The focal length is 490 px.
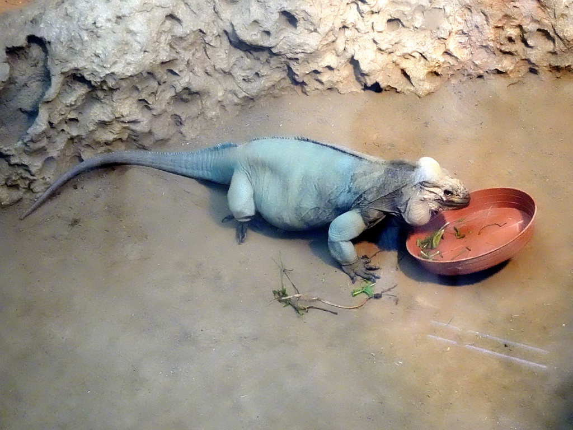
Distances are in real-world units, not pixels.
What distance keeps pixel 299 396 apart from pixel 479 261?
1.67 metres

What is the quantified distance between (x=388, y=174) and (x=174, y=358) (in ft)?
7.74

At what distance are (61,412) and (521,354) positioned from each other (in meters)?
3.24

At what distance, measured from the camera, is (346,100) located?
5676 millimetres

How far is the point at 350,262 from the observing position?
439 centimetres

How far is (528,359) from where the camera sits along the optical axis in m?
3.32

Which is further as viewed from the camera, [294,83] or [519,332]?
[294,83]

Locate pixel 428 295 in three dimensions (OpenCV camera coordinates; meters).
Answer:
(1.15, 0.65, 4.02)

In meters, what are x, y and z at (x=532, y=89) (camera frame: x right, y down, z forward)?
(2.68, -1.36, 5.38)

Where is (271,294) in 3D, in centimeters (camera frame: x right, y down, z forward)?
(-13, 69, 427)

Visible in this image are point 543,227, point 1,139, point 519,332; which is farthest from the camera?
point 1,139

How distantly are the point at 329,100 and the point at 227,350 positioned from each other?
3170 millimetres

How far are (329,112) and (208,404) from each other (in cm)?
346

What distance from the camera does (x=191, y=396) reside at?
3.50m

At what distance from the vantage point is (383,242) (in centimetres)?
470

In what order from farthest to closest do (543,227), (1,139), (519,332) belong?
(1,139), (543,227), (519,332)

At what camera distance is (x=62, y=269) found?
4.68 meters

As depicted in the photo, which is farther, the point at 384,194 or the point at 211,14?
the point at 211,14

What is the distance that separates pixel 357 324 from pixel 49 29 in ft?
12.9

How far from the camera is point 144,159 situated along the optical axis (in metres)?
5.47

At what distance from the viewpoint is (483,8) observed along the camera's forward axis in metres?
5.31

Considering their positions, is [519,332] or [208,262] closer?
[519,332]

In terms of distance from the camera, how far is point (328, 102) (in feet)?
18.6
